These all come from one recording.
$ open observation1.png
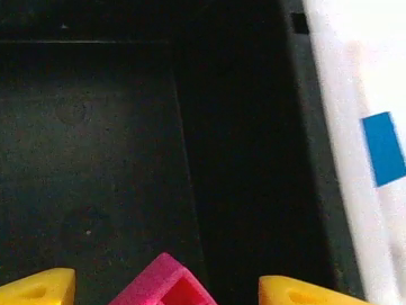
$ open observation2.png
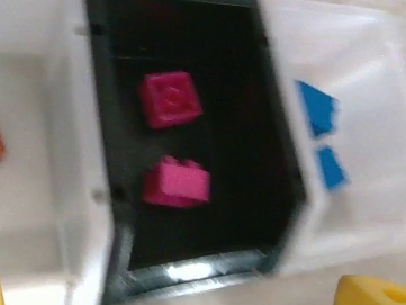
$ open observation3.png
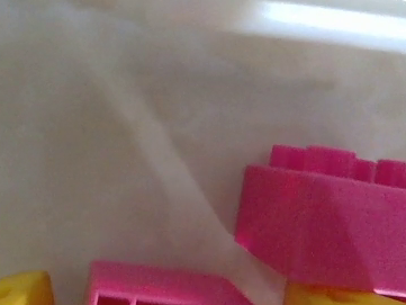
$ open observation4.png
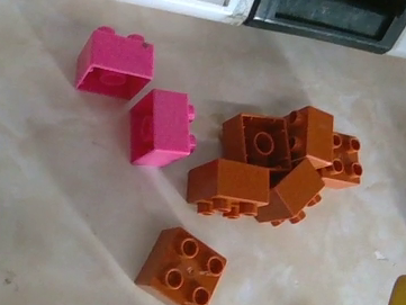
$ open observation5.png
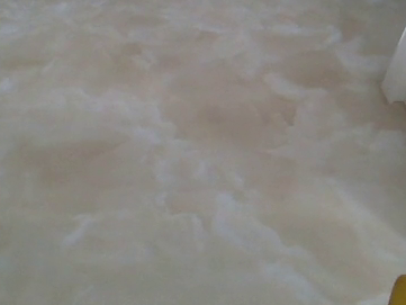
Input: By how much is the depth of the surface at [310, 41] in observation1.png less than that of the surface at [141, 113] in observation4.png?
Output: 0.085 m
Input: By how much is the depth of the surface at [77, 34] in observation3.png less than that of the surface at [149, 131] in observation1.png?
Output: 0.093 m
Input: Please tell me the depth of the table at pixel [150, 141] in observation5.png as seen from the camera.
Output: 0.217 m
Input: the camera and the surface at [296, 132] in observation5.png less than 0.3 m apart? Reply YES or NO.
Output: YES
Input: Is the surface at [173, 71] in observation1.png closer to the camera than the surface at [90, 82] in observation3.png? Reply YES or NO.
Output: NO
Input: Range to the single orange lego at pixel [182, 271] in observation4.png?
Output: 0.212 m
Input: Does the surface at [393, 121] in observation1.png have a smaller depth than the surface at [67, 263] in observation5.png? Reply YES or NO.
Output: NO
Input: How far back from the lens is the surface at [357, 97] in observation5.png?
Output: 0.245 m
